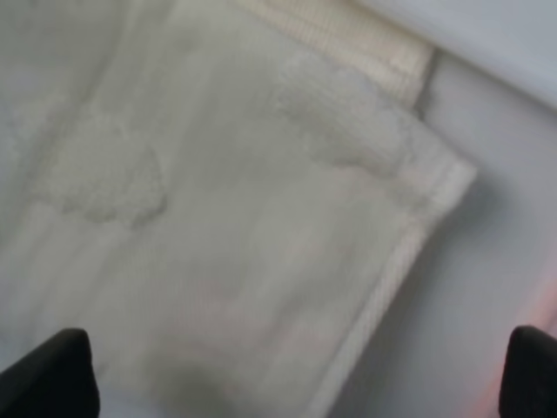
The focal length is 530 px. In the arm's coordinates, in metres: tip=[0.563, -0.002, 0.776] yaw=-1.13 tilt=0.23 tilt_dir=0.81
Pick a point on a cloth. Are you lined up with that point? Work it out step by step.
Cloth: at (231, 205)
Going straight down, the gripper lands at: (295, 288)
Error right in the picture ≈ -0.019 m
Error up in the picture ≈ 0.025 m
Picture right, in the arm's axes = (cos(yaw), sin(yaw)) = (cos(-1.13), sin(-1.13)) = (0.427, -0.904)
Picture up, in the arm's axes = (-sin(yaw), cos(yaw)) = (0.904, 0.427)
Move = error right × picture right + error up × picture up = -0.019 × (0.427, -0.904) + 0.025 × (0.904, 0.427) = (0.014, 0.028) m
Target = tip + move = (0.563, -0.002) + (0.014, 0.028) = (0.577, 0.026) m
Length of the move = √(0.014² + 0.028²) = 0.031 m
Lined up (within 0.02 m)? 0.031 ≥ 0.02, so no
